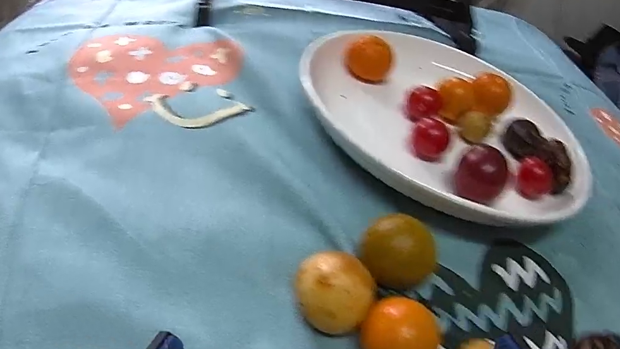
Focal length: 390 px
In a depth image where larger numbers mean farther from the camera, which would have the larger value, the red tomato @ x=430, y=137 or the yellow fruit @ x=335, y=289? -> The red tomato
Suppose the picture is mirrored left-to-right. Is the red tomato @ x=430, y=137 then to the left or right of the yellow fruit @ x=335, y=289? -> Left
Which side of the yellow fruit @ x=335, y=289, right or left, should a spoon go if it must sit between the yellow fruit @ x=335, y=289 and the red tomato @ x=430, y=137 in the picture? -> Right
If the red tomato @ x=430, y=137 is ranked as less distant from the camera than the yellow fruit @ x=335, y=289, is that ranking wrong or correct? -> Wrong
